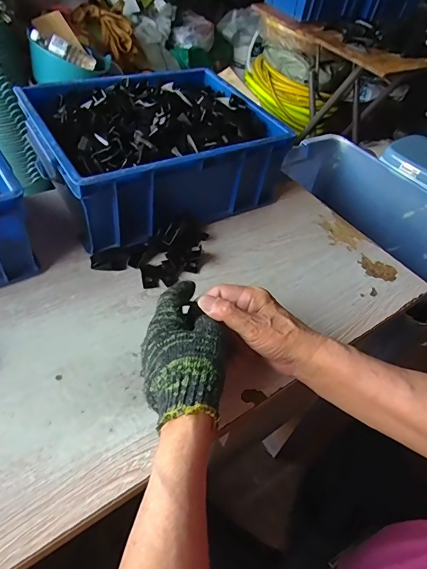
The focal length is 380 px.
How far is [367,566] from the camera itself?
0.325 meters

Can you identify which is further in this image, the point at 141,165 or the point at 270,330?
the point at 141,165

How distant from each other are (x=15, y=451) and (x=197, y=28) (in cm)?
246.4

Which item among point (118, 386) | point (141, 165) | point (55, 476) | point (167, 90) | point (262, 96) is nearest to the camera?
point (55, 476)

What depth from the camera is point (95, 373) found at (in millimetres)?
417

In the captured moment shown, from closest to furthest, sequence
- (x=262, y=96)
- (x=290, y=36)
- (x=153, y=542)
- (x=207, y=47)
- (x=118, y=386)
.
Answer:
(x=153, y=542) < (x=118, y=386) < (x=290, y=36) < (x=262, y=96) < (x=207, y=47)

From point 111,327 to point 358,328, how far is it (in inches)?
12.41

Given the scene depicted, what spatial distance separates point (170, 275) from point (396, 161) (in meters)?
1.324

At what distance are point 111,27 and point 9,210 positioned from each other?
1791mm

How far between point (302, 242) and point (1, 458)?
1.566 ft

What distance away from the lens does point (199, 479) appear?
0.999 ft

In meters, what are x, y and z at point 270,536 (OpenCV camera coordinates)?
(0.145, 0.643, 0.968)

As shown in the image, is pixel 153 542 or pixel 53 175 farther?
pixel 53 175

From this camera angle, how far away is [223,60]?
255.2 centimetres

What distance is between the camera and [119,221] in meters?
0.506

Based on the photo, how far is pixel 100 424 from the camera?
1.250 ft

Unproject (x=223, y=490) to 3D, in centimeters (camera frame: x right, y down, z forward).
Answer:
(2.7, 54.5, 100.3)

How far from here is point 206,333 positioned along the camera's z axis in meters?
0.360

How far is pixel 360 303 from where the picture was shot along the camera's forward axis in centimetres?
53.5

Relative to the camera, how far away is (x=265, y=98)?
1889mm

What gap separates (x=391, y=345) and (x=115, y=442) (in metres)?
1.401

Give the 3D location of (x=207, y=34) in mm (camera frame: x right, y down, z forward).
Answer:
(-34, -1466, 2234)

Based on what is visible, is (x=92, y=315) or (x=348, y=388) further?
(x=92, y=315)
